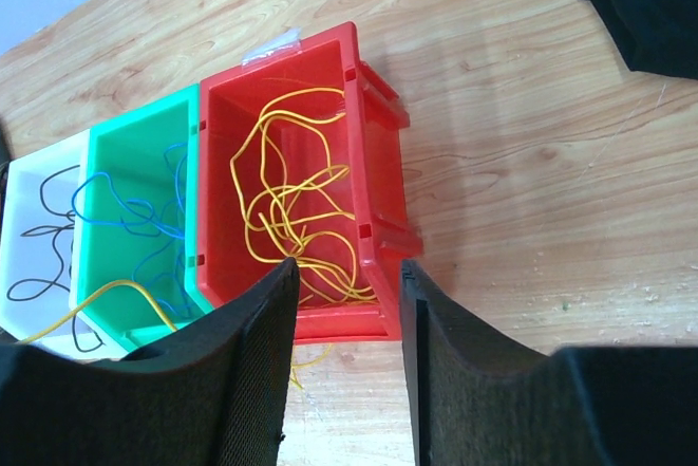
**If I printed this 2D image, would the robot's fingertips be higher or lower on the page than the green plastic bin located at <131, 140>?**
lower

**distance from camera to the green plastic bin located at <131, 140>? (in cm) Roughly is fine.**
36

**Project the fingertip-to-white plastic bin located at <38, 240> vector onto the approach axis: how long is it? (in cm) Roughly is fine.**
16

